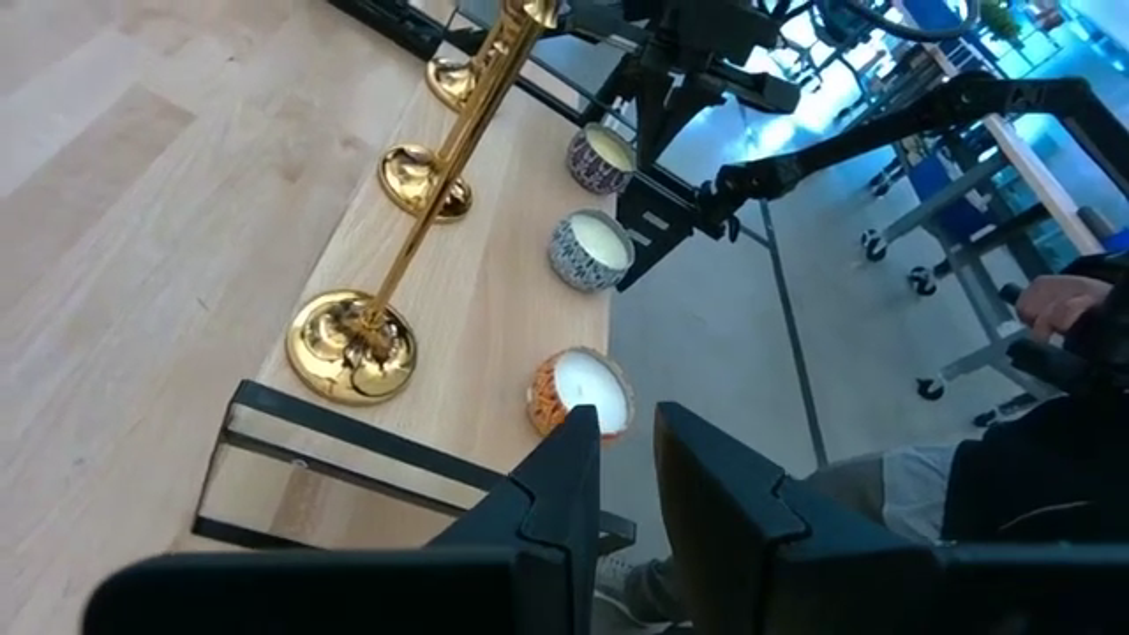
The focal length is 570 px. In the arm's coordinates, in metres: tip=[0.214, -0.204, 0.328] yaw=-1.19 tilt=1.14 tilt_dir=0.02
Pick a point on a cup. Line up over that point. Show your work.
Cup: pixel (602, 156)
Where the gripper would land: below the picture
Offset right in the picture: about 0.136 m
Offset up in the picture: about 0.370 m
Picture right, in the arm's axes = (cos(yaw), sin(yaw)) = (cos(-1.19), sin(-1.19)) = (0.372, -0.928)
Picture up, in the arm's axes = (-sin(yaw), cos(yaw)) = (0.928, 0.372)
Move = offset right * picture right + offset up * picture up = 0.136 * (0.372, -0.928) + 0.370 * (0.928, 0.372) = (0.394, 0.011) m
Goal = tip + move = (0.214, -0.204) + (0.394, 0.011) = (0.608, -0.193) m
Length of the move = sqrt(0.394^2 + 0.011^2) = 0.394 m
Lined up before the move (within 0.02 m)? 0.394 >= 0.02, so no
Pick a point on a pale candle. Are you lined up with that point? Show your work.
Pale candle: pixel (602, 244)
Where the gripper would land: below the picture
Offset right in the picture: about 0.133 m
Offset up in the picture: about 0.260 m
Picture right, in the arm's axes = (cos(yaw), sin(yaw)) = (cos(-1.19), sin(-1.19)) = (0.372, -0.928)
Picture up, in the arm's axes = (-sin(yaw), cos(yaw)) = (0.928, 0.372)
Move = offset right * picture right + offset up * picture up = 0.133 * (0.372, -0.928) + 0.260 * (0.928, 0.372) = (0.291, -0.027) m
Goal = tip + move = (0.214, -0.204) + (0.291, -0.027) = (0.505, -0.231) m
Length of the move = sqrt(0.291^2 + (-0.027)^2) = 0.292 m
Lined up (within 0.02 m)? 0.292 >= 0.02, so no
